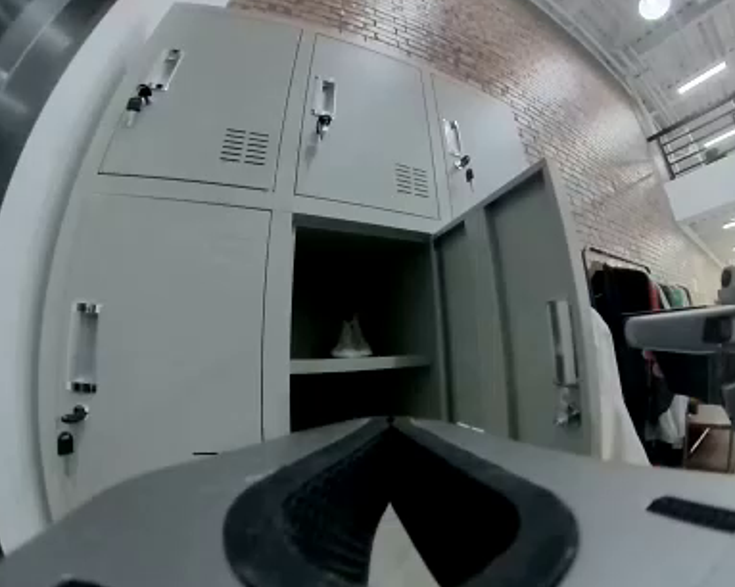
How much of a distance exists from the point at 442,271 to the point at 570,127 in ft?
7.95

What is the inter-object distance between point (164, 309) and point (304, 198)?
0.800ft

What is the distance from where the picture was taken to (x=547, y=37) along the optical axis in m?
2.29

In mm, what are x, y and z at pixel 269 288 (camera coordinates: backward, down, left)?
(-373, -6, 129)

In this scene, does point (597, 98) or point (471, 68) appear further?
point (597, 98)

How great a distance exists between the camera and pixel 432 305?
472mm

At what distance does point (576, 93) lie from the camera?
2137 mm

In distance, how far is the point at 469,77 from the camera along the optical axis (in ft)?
4.51

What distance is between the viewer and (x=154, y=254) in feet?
1.06

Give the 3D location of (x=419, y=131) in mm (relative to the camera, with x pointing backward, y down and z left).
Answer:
(-533, -329, -102)

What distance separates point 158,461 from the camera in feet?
0.91

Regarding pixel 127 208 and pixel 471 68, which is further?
pixel 471 68

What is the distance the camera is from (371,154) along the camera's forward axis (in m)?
0.48

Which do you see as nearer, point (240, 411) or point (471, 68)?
point (240, 411)

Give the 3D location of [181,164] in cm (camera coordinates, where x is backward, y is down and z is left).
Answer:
(-35.2, -18.1, 26.5)

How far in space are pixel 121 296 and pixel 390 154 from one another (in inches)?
18.49

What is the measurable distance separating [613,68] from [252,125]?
6.23 meters

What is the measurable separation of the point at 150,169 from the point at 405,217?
0.40m

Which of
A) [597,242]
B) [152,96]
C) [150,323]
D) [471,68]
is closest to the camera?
[150,323]

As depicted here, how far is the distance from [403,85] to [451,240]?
385mm

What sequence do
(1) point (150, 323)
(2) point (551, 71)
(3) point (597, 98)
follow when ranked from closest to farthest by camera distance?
(1) point (150, 323) → (2) point (551, 71) → (3) point (597, 98)

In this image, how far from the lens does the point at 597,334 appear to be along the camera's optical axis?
85.5cm

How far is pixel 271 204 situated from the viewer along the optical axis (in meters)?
0.40
